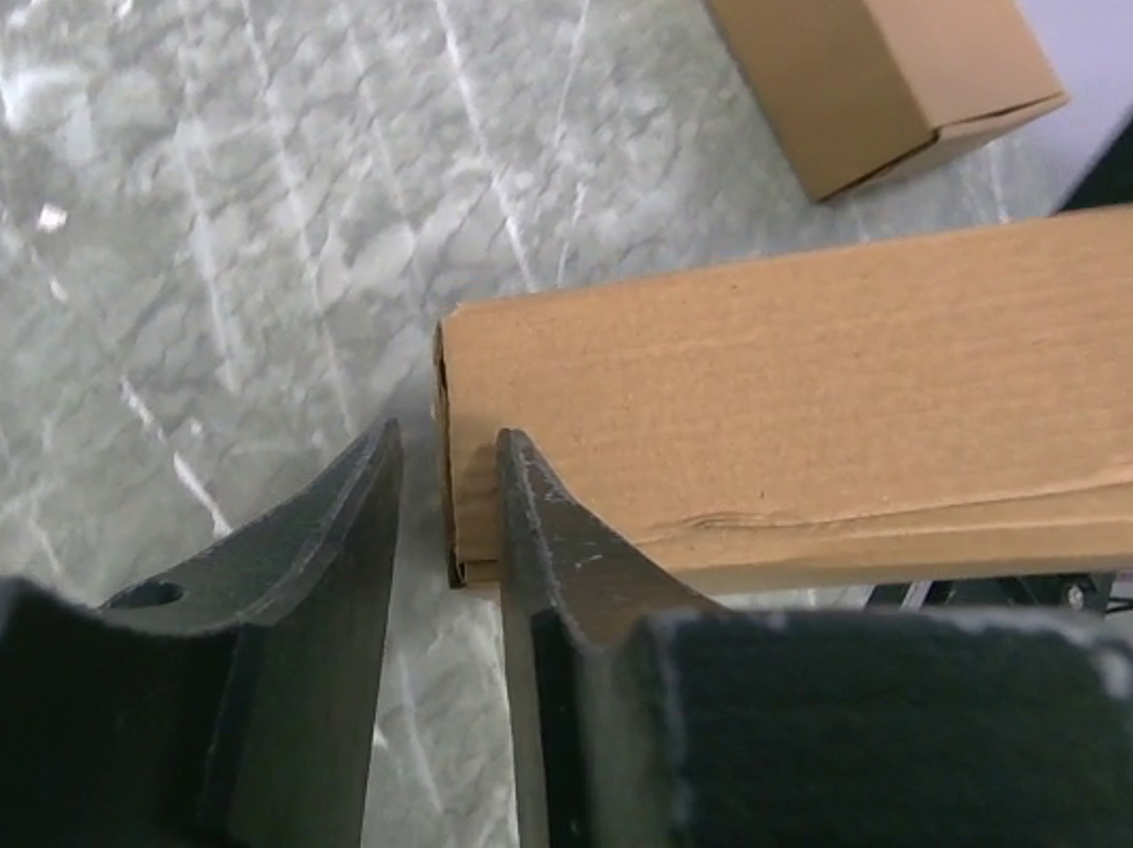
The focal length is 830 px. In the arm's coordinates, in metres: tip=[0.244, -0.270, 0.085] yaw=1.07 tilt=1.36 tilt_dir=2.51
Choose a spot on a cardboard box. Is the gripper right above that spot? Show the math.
Cardboard box: pixel (913, 408)
Spot straight below the gripper: (440, 450)
Error right in the picture: about 0.065 m
Error up in the picture: about 0.006 m
Picture right, in the arm's axes = (cos(yaw), sin(yaw)) = (cos(1.07), sin(1.07)) = (0.480, 0.877)
Picture up, in the arm's axes = (-sin(yaw), cos(yaw)) = (-0.877, 0.480)
Move = error right * picture right + error up * picture up = 0.065 * (0.480, 0.877) + 0.006 * (-0.877, 0.480) = (0.026, 0.060) m
New position = tip + move = (0.244, -0.270) + (0.026, 0.060) = (0.270, -0.210) m
Length of the move = sqrt(0.026^2 + 0.060^2) = 0.065 m
Lined up (within 0.02 m)? 0.065 >= 0.02, so no
